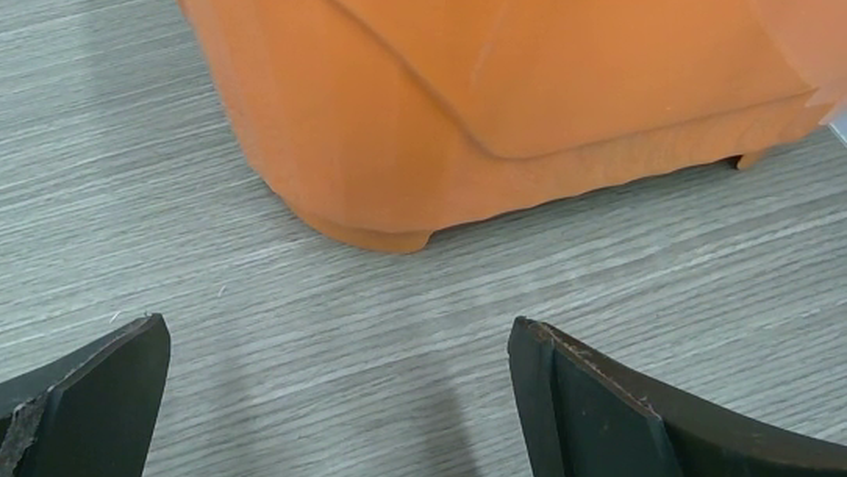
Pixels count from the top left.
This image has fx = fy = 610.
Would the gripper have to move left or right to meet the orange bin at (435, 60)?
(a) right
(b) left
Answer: (a)
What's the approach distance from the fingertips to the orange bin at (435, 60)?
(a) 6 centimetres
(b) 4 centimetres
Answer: (b)
